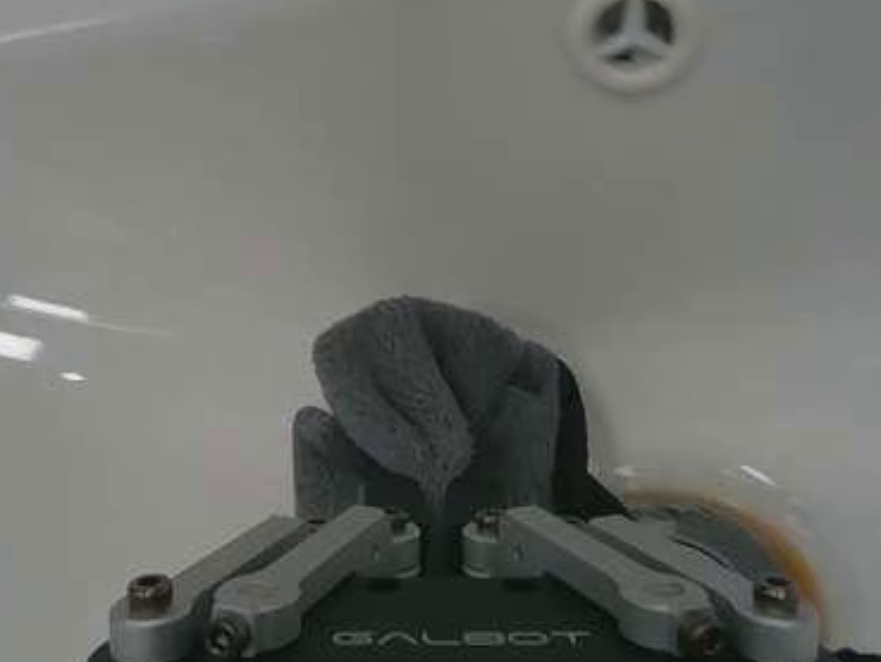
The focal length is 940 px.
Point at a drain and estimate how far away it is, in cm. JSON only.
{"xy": [629, 37], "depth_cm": 21.2}
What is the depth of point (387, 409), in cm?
20.9
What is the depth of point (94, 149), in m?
0.26
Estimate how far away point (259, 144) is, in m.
0.25
